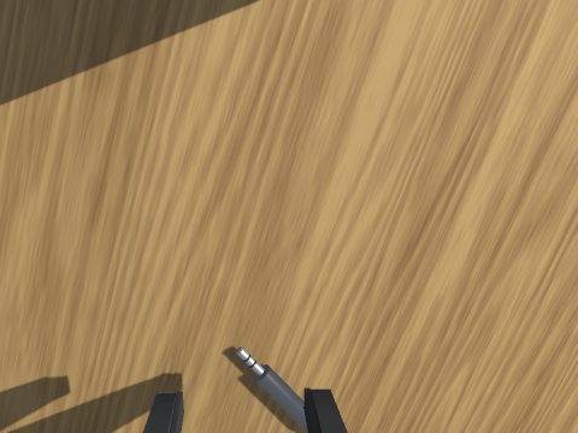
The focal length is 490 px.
(1) Determine whether the plug located at (276,387) is positioned at a distance of less than 0.45 metres from the camera. Return JSON.
Solution: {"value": true}
(2) Determine whether the surface at (187,289) is positioned at a distance of less than 0.09 metres from the camera. Return JSON.
Solution: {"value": false}
(3) Determine whether the surface at (230,318) is positioned at a distance of less than 0.08 metres from the camera. Return JSON.
Solution: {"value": false}
